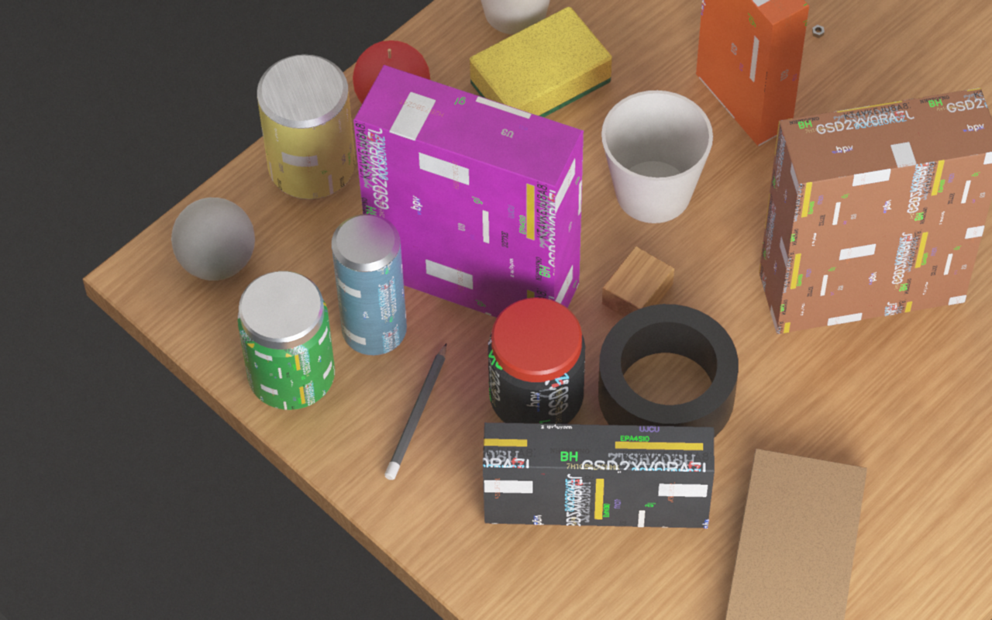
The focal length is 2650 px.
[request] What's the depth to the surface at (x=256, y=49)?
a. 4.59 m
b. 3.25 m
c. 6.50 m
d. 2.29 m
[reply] b. 3.25 m
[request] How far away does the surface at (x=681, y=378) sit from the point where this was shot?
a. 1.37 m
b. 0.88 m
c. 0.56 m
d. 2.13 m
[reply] d. 2.13 m
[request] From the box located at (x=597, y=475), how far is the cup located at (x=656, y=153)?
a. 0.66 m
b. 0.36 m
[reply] b. 0.36 m
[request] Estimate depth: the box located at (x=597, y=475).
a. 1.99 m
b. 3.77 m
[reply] a. 1.99 m
